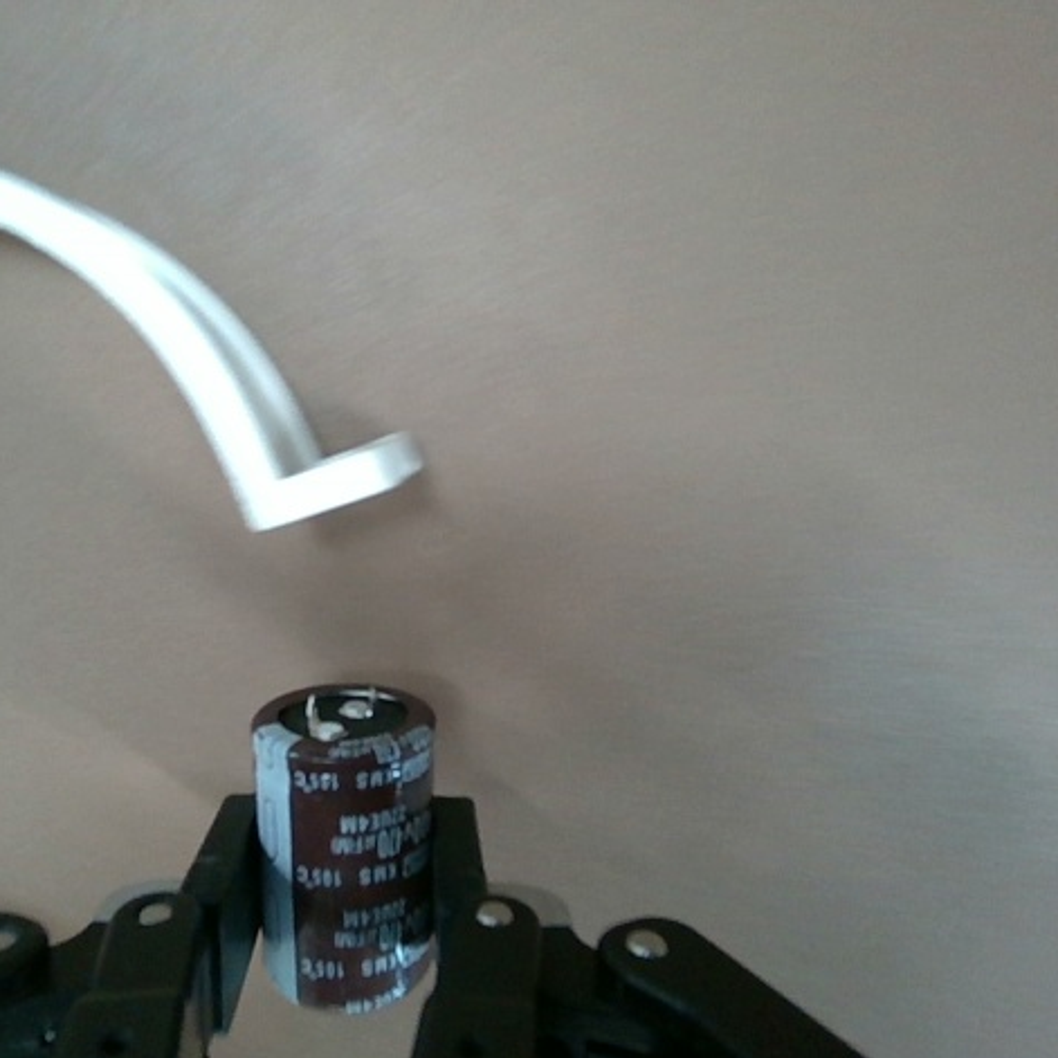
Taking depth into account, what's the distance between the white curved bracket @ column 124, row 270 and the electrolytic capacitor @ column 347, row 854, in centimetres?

10.2 cm

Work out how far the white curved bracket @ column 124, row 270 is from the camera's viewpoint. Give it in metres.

0.146 m

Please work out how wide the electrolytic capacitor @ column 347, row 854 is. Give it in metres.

0.027 m

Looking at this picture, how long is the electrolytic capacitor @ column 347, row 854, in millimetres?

53 mm

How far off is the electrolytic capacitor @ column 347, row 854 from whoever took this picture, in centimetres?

13.3 cm

